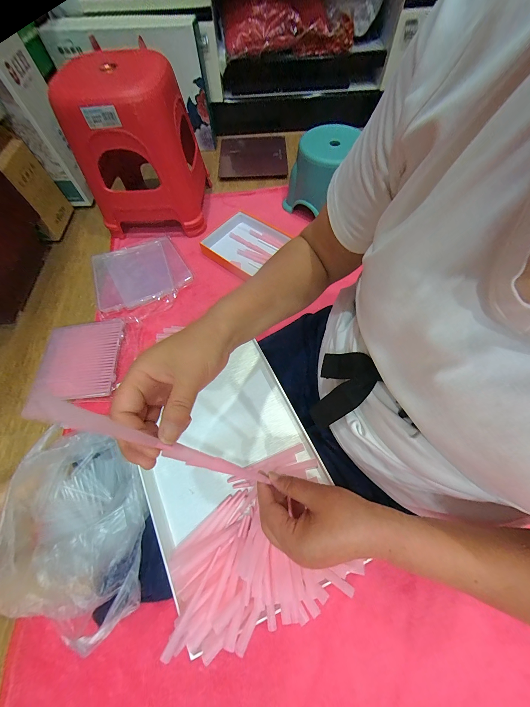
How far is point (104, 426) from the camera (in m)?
0.202
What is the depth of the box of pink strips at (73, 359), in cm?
62.3
